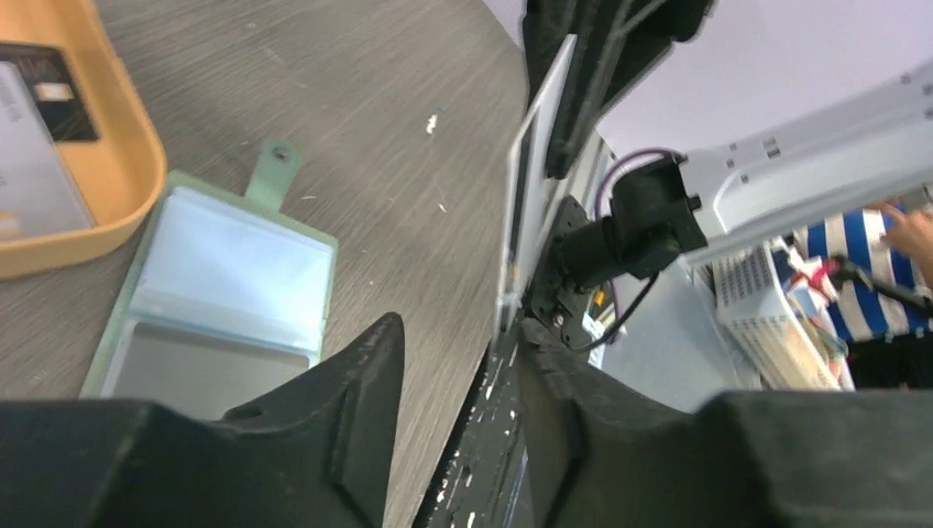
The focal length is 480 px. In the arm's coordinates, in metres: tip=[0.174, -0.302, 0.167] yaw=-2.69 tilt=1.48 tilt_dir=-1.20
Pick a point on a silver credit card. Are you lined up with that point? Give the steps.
Silver credit card: at (43, 209)
Going straight down, the gripper lands at: (267, 421)
Gap right in the picture ~ -0.122 m
Gap up in the picture ~ 0.066 m
Picture right, in the arm's axes = (cos(yaw), sin(yaw)) = (cos(-2.69), sin(-2.69)) = (-0.900, -0.436)
Picture up, in the arm's axes = (-sin(yaw), cos(yaw)) = (0.436, -0.900)
Move = gap right * picture right + gap up * picture up = -0.122 * (-0.900, -0.436) + 0.066 * (0.436, -0.900) = (0.139, -0.006) m
Goal = tip + move = (0.174, -0.302) + (0.139, -0.006) = (0.313, -0.308) m
Length of the move = sqrt(0.139**2 + (-0.006)**2) = 0.139 m
Lined up (within 0.02 m)? 0.139 >= 0.02, so no
